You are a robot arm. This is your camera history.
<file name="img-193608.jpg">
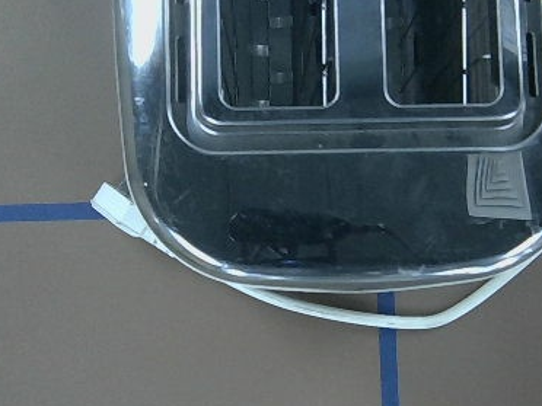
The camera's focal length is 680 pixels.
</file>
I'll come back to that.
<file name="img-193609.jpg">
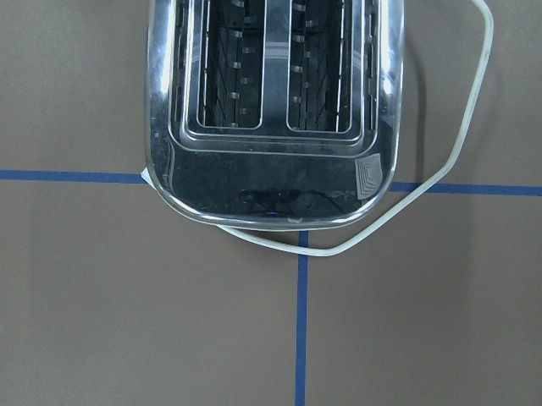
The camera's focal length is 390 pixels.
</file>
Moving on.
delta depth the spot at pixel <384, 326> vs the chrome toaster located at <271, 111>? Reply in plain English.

By about 17.6cm.

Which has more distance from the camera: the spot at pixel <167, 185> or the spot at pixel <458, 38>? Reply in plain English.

Probably the spot at pixel <458, 38>.

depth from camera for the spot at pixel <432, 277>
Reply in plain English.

Around 41.4cm.

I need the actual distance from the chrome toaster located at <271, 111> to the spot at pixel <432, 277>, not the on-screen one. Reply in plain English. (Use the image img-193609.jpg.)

Straight line: 28.1cm.

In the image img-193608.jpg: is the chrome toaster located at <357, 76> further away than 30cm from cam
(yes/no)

No

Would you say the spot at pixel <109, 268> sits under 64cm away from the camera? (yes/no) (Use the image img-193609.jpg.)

Yes

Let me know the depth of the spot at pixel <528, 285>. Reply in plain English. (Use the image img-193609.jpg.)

The spot at pixel <528, 285> sits about 41.4cm away.

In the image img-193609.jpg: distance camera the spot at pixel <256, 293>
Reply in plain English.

Roughly 41.1cm.

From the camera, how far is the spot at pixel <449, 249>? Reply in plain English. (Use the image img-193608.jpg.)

21.6cm or so.

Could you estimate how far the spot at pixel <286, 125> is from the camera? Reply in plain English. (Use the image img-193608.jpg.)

About 22.1cm from the camera.

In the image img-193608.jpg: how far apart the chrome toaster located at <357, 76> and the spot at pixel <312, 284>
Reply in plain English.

About 6.9cm apart.

